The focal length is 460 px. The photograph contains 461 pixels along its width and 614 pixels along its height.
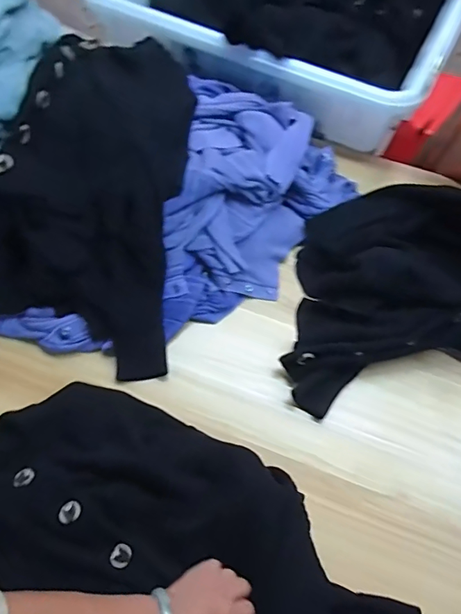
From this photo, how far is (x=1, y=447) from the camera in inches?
23.79

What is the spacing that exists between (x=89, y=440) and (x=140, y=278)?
255 mm

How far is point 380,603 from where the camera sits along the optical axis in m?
0.553

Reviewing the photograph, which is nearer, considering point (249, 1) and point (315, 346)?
point (315, 346)

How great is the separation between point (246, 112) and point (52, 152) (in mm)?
350

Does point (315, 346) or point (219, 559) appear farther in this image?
point (315, 346)

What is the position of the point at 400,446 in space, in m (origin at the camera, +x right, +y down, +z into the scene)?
(0.248, 0.205, 0.662)

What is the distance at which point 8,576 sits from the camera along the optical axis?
504 mm

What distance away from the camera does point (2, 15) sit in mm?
742

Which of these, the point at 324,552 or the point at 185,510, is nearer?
the point at 185,510

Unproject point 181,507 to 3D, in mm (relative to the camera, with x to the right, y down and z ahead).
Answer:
(-61, 254, 562)

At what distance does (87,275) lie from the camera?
675 mm

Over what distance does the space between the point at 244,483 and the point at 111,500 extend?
6.87 inches

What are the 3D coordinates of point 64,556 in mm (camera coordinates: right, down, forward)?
(-198, 299, 527)

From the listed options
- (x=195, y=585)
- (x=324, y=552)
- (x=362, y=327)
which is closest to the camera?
(x=195, y=585)

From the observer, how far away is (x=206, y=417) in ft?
2.286

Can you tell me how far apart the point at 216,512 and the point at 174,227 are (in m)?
0.433

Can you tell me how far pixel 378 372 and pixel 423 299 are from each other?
0.426 ft

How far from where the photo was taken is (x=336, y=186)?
0.873 metres

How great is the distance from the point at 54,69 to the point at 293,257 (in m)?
0.510

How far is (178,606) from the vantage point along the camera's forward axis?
1.517 ft

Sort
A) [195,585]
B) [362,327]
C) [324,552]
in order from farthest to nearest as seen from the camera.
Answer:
[362,327] → [324,552] → [195,585]

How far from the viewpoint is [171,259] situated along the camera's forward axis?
754 millimetres
